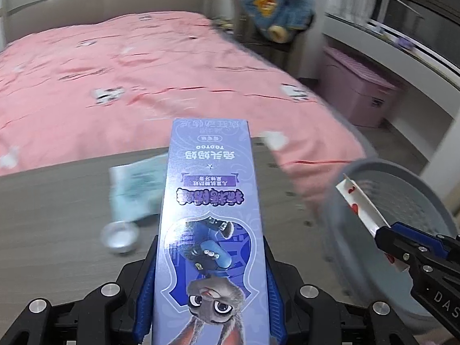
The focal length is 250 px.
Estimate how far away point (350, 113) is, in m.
1.639
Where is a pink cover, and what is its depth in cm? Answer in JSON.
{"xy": [30, 111], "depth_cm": 49.7}
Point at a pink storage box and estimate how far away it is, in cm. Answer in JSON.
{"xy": [363, 96], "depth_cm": 150.0}
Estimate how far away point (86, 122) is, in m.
0.471
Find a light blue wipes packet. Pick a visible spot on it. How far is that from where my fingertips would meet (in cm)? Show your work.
Where the fingertips would meet: at (208, 252), depth ≈ 13.1 cm
Light blue wipes packet: at (137, 189), depth ≈ 24.4 cm
Ahead = object depth − fingertip depth = 24.4 − 13.1 = 11.3 cm
Right of the fingertips ≈ -7.2 cm
Down from the fingertips ≈ -3.3 cm
Total distance = √(ahead² + right² + down²) = √(11.3² + (-7.2)² + (-3.3)²) = 13.8 cm
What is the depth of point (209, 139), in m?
0.127
